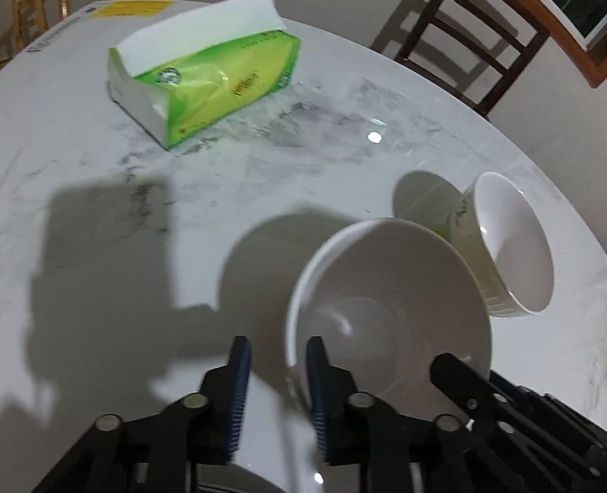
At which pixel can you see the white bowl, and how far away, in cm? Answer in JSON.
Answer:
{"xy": [389, 309], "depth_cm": 17.4}

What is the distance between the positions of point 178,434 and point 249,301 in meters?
0.11

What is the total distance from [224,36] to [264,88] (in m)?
0.06

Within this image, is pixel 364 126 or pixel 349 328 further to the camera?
pixel 364 126

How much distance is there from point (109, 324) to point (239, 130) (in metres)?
0.17

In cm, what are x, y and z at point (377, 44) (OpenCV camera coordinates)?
(25.7, -67.0, 77.3)

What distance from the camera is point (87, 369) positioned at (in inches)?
4.71

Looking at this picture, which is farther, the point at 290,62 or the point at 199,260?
the point at 290,62

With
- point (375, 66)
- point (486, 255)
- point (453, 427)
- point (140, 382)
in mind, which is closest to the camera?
point (453, 427)

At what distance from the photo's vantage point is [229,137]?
0.21 meters

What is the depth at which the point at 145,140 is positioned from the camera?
187 mm

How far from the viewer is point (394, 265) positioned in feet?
0.51

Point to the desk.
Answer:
[43, 139]

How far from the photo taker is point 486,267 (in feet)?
0.52

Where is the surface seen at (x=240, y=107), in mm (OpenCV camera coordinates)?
(-48, -112, 210)

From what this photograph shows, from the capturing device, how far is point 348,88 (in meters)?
0.28

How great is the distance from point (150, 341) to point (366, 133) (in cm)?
24.3

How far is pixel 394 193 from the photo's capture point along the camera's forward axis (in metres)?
0.23

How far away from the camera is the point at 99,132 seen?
17.8 centimetres
